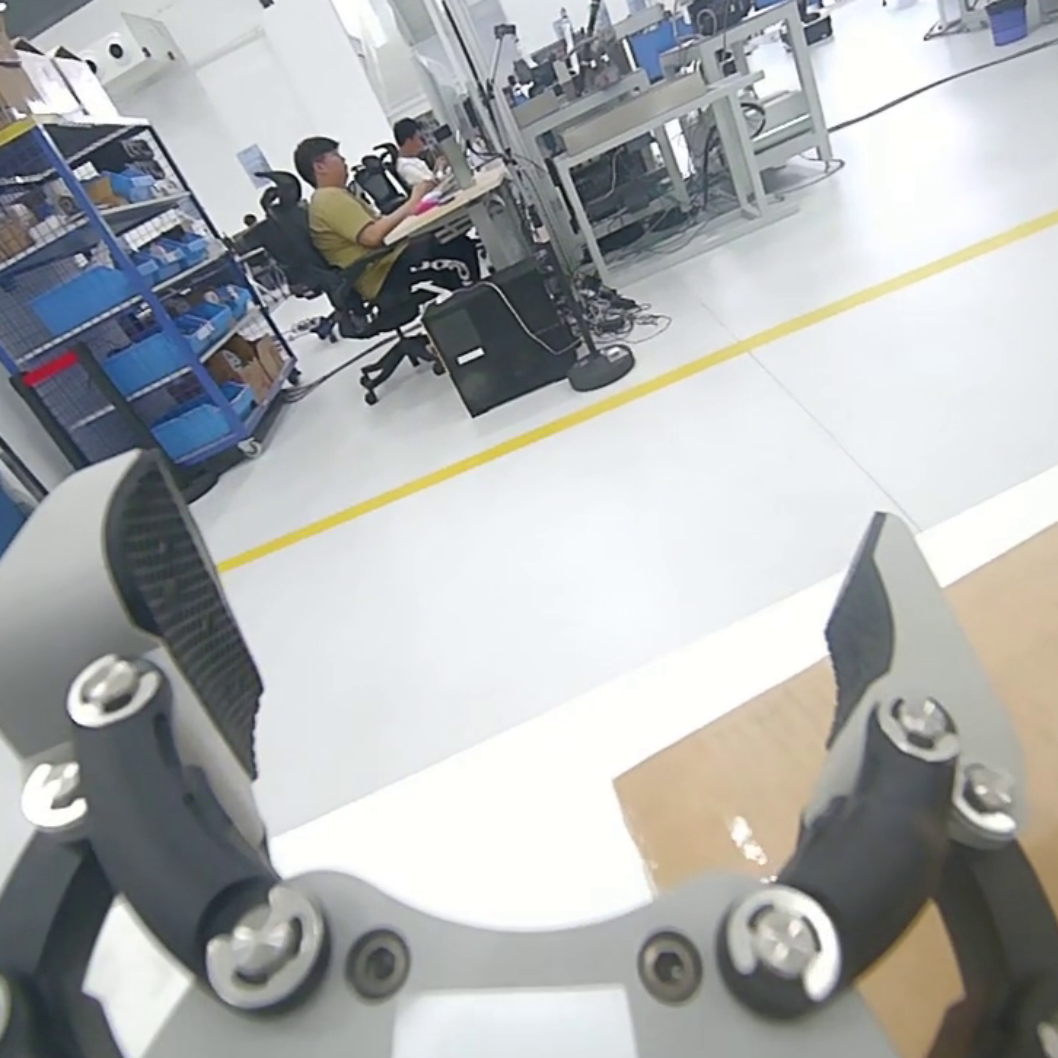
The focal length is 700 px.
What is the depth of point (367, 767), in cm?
144.8
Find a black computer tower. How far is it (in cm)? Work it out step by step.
Location: (500, 332)
Endpoints: (444, 367), (559, 310)
Size in the image = sqrt((559 - 444)^2 + (367 - 310)^2) = 128 px
Physical size ≈ 49.3 cm
Distance = focal length * physical size / size in the image = 700 * 49.3 / 128 = 269.6 cm
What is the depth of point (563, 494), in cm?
203.4
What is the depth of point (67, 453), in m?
3.295
